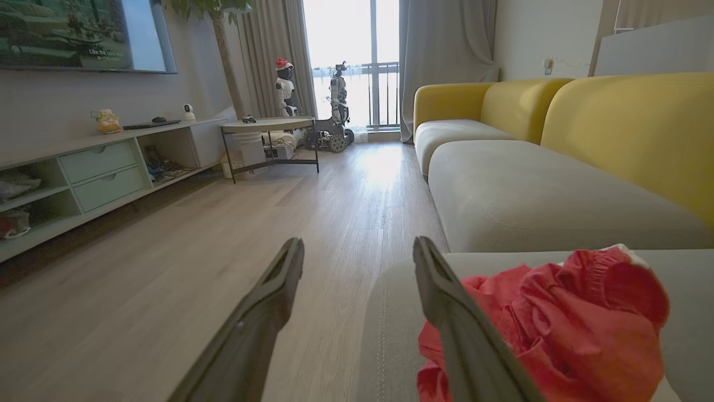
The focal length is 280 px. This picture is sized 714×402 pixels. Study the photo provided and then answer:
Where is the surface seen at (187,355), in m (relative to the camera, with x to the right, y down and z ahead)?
(-0.468, 0.430, 0.758)

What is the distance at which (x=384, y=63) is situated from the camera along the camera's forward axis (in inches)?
144.05

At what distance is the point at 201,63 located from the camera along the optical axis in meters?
2.68

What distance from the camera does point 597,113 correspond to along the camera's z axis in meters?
1.04

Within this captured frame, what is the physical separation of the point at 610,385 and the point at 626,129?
1077mm

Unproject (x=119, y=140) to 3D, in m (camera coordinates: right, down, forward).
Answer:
(-1.343, -0.343, 1.541)

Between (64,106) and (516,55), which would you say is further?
(516,55)

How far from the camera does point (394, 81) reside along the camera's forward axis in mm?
3710

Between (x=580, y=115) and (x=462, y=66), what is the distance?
2.44 m

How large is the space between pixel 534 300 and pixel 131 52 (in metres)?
2.71

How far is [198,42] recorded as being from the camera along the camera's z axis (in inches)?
104.25

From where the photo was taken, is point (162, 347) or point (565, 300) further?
point (162, 347)

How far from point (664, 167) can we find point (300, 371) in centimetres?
113.3

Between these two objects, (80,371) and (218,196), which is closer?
(80,371)

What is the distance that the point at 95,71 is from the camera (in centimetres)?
172.8

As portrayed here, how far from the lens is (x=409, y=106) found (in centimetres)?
349.9

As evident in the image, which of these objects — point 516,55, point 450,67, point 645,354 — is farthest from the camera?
point 450,67

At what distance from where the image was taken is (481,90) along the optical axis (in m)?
2.54

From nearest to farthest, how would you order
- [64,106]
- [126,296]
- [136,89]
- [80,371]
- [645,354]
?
[645,354] → [80,371] → [126,296] → [64,106] → [136,89]

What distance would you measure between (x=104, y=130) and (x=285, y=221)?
1.35 metres

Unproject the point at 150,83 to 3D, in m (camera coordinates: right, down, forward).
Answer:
(-1.625, -0.927, 2.150)

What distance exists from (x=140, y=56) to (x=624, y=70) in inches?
118.30

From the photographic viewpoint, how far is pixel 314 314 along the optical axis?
34.68 inches
